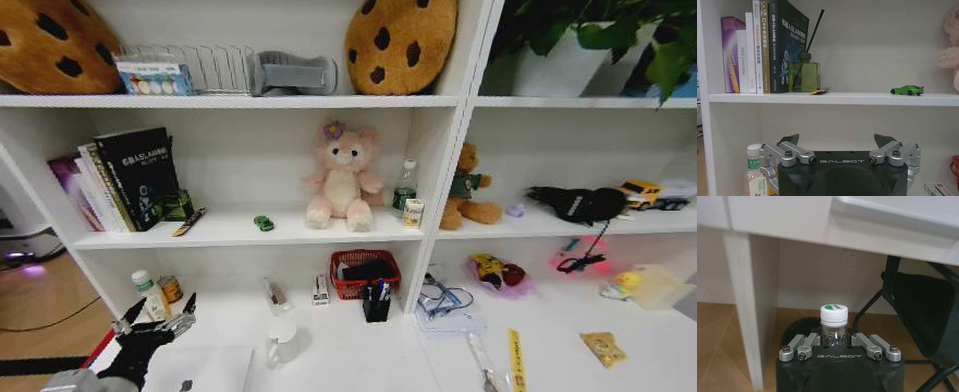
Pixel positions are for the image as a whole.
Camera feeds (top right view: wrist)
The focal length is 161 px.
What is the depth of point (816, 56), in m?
0.590
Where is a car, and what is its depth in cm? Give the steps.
Position in the image: (907, 91)
Edges: (891, 89), (923, 90)
Size in pixels = sqrt((923 - 891)^2 + (90 - 89)^2) = 32 px
Actual size ≈ 7.7 cm
Depth = focal length * actual size / size in pixels = 161 * 7.7 / 32 = 38.7 cm
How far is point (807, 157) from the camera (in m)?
0.123
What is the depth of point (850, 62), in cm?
58.1
